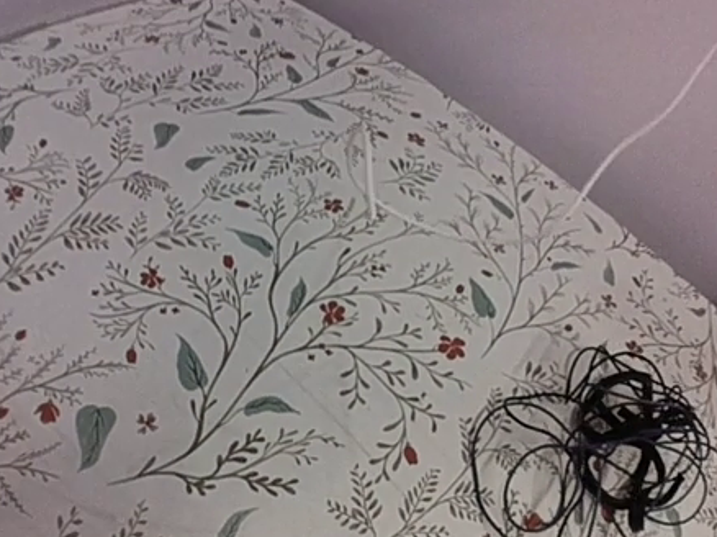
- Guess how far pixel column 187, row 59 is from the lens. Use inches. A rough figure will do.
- 18 in
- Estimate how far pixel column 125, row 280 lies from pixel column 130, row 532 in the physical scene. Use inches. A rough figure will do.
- 5 in
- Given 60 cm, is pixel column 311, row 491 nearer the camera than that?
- Yep
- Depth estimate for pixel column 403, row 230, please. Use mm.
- 388 mm
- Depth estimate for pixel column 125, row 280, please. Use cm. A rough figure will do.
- 29 cm
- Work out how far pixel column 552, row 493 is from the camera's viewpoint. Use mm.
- 287 mm
